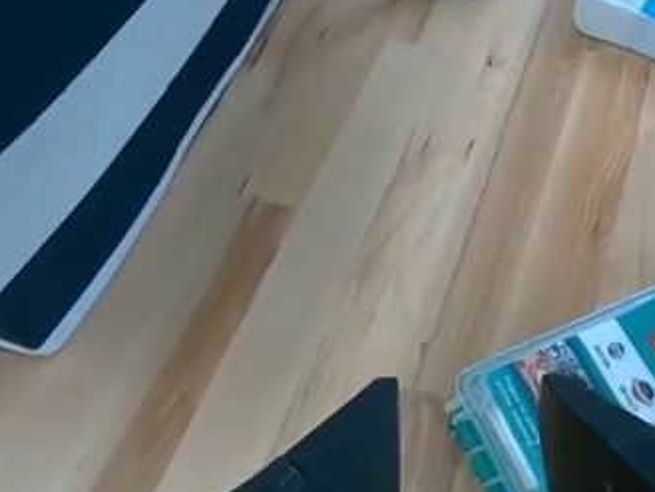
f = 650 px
* **the surface at (74, 415) or the surface at (231, 84) nearer camera:** The surface at (74, 415).
* **the surface at (431, 425) or the surface at (534, 218) nearer camera:** The surface at (431, 425).
* **the surface at (616, 240) or the surface at (373, 84) nearer camera:** The surface at (616, 240).
